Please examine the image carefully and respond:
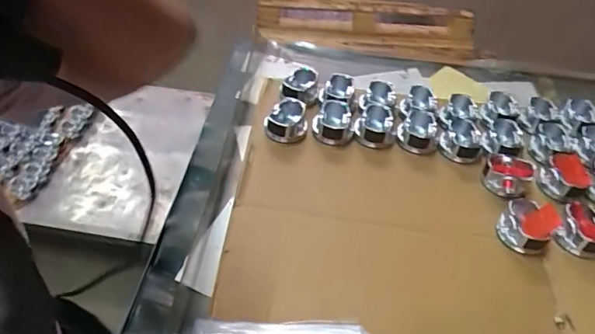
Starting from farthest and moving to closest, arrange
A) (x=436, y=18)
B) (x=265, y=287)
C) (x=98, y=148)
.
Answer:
(x=436, y=18) > (x=98, y=148) > (x=265, y=287)

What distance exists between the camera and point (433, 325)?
2.014 feet

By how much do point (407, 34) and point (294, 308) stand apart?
1.894m

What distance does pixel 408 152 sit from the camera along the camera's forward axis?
779 millimetres

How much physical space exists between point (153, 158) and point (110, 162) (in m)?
0.176

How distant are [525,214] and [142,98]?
1587mm

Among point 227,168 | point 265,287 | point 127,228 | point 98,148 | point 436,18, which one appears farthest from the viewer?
point 436,18

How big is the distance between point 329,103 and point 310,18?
1735 millimetres

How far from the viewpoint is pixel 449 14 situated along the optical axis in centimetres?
219.9

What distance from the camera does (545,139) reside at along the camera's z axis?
0.790m

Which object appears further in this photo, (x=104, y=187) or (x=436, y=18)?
(x=436, y=18)

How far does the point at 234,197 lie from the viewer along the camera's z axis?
0.686 m

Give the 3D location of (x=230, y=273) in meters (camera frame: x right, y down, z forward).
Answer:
(-0.096, 0.152, 0.662)

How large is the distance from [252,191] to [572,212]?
46.1 centimetres

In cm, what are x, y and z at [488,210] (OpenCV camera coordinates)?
(29.1, 6.6, 70.5)

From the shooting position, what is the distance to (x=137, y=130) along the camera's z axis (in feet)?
6.036

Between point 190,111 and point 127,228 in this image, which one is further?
point 190,111

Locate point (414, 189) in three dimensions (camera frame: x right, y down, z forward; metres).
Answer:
(0.182, 0.036, 0.716)

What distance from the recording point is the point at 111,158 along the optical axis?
5.406 feet

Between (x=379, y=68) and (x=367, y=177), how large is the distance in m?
0.326

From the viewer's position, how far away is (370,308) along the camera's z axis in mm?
645

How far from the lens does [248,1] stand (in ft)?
7.874

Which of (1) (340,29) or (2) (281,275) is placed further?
(1) (340,29)
